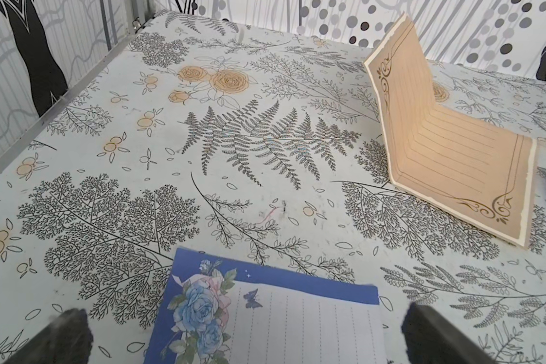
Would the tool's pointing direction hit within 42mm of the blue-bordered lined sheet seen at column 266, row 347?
No
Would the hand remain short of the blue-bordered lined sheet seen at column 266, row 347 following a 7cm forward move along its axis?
No
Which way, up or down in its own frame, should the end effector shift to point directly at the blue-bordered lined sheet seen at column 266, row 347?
down
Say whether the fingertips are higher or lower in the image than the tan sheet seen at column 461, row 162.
Lower
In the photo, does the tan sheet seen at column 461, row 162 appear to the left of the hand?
No
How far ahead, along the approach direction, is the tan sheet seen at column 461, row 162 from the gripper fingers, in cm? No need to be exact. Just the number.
18
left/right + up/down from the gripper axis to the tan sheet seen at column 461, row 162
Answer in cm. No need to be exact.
right: 19, down: 6
